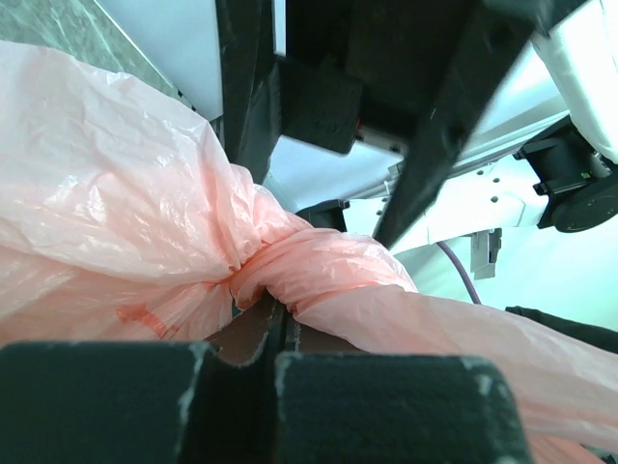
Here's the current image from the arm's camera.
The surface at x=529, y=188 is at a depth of 36.1cm.
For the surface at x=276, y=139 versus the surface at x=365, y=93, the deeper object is the surface at x=276, y=139.
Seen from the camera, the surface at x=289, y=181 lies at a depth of 74.7cm.
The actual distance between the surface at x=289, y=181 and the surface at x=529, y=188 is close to 46.4cm.
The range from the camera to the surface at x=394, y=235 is 15.1cm.
